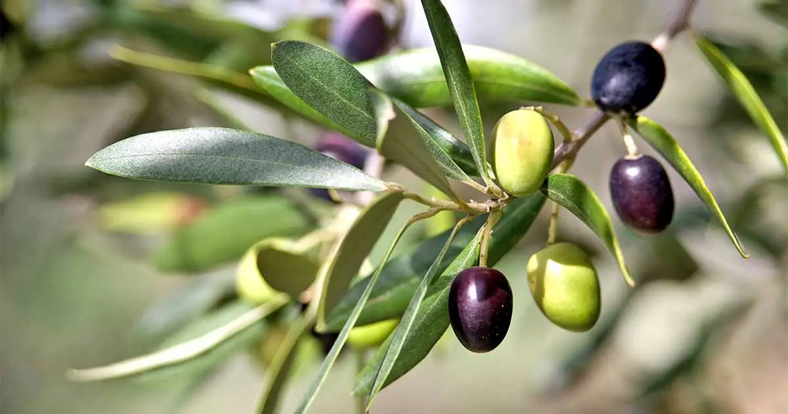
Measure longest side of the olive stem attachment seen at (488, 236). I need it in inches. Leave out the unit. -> 0.5
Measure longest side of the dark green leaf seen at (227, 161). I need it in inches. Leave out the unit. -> 2.5
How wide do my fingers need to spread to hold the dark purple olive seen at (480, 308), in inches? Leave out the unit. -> 0.5
